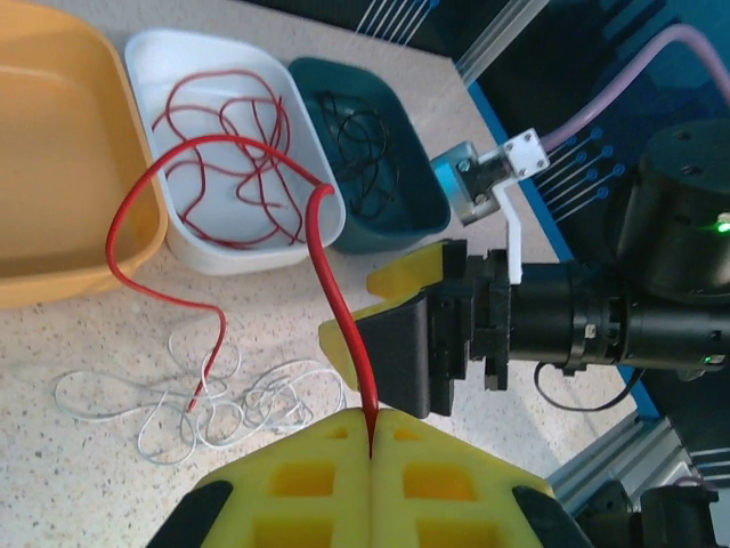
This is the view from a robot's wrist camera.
> Looking at this photo, would you say the spot at (475, 460) is nearer to the camera than the spot at (542, 81)?
a) No b) Yes
b) Yes
> Looking at this photo, would you say the spot at (713, 244) is nearer to the camera than the spot at (656, 27)?
a) Yes b) No
a) Yes
> Looking at this photo, would you say the spot at (719, 259) is nearer to the camera than the spot at (186, 448)?
a) Yes b) No
a) Yes
> Taking 6 inches as the threshold, is the spot at (209, 384) beyond it from the camera?
a) No b) Yes
b) Yes
